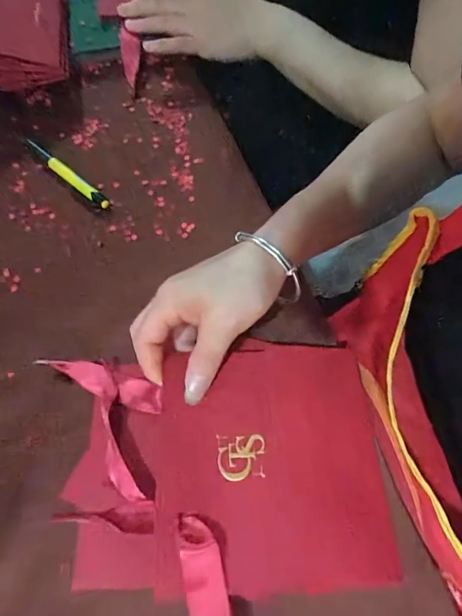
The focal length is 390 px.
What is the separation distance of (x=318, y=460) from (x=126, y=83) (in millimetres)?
407

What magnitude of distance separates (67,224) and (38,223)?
1.01 inches

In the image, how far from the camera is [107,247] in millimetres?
341

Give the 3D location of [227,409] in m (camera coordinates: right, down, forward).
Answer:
(-0.002, 0.066, 0.254)

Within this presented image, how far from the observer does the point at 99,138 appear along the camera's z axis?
0.384 m

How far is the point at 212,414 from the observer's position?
0.829ft

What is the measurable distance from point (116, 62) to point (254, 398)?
0.389 meters

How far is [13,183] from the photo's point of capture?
1.171 ft

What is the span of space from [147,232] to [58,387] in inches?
5.78

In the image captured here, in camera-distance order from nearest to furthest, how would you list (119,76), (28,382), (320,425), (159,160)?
(320,425), (28,382), (159,160), (119,76)

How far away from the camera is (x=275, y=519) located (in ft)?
0.739

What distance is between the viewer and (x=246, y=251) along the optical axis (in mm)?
246

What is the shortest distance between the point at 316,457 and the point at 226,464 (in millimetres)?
56

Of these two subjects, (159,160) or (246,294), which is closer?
(246,294)

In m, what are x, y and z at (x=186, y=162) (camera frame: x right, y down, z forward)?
(-0.043, -0.139, 0.374)

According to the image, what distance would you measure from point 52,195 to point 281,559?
335 millimetres

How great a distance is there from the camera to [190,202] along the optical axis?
14.02 inches

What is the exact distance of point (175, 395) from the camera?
0.260 meters

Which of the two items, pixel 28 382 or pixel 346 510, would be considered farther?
pixel 28 382

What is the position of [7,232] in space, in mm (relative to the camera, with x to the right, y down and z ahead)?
(-191, -64, 336)

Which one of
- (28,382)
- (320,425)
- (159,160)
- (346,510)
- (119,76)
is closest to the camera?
(346,510)

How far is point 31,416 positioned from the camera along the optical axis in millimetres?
279

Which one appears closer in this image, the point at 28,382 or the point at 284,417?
the point at 284,417
